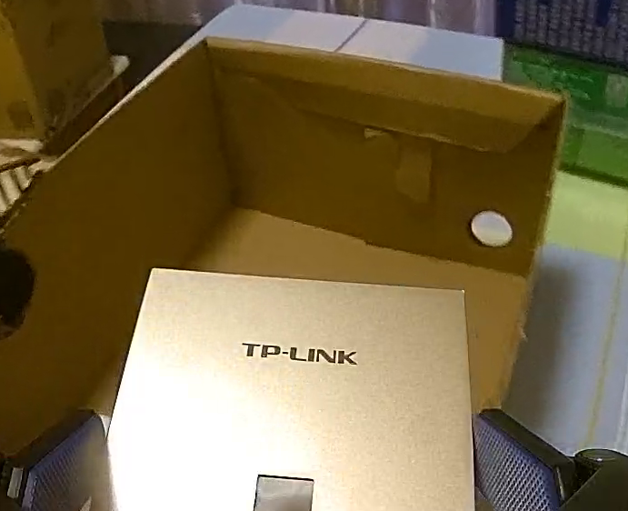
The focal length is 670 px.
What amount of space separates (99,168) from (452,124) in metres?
0.18

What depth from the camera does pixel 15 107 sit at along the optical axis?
3.616 ft

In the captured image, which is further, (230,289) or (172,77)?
(172,77)

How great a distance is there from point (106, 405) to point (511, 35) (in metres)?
0.34

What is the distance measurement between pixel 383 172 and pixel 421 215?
0.04m

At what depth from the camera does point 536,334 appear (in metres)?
0.38

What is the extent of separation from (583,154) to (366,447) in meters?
0.39

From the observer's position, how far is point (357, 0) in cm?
146.9

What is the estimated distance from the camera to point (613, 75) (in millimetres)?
411

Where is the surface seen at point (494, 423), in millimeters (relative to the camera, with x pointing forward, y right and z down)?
(131, 37, 34)

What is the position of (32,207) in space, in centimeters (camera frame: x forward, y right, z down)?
(28.8, -12.7, -2.2)

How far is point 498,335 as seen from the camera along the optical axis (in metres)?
0.37

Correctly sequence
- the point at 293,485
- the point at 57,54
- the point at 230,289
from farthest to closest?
the point at 57,54 > the point at 230,289 > the point at 293,485

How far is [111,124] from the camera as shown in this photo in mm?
327

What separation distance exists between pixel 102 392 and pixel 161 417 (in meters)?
0.24

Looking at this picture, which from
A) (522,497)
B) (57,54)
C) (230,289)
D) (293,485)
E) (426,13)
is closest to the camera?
(522,497)

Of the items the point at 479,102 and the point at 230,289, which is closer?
the point at 230,289

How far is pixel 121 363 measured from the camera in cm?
37.8

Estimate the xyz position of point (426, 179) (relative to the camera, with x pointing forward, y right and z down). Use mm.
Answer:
(381, 64, -43)

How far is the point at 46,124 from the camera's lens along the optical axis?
1.14m

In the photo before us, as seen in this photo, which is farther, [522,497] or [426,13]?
[426,13]

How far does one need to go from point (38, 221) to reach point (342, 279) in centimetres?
18.9

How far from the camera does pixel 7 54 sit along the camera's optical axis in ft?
3.37
